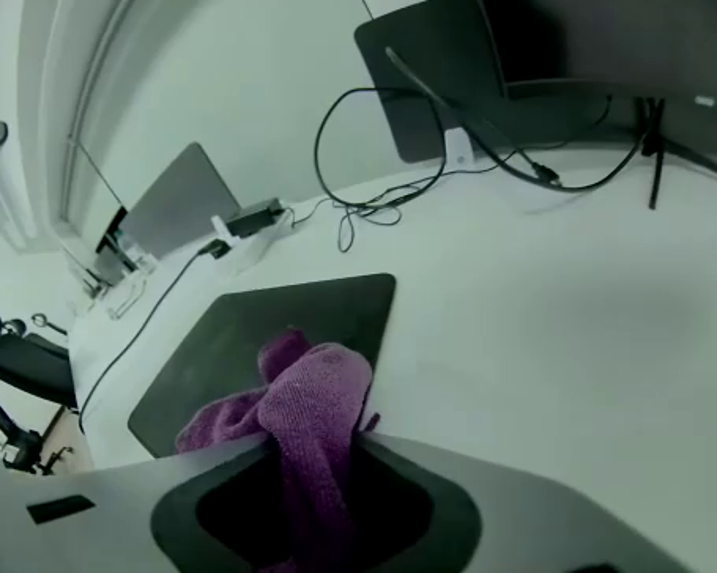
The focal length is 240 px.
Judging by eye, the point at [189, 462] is 5 cm from the camera.
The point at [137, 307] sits 48 cm from the camera.
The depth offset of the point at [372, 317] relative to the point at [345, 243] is -12 cm.
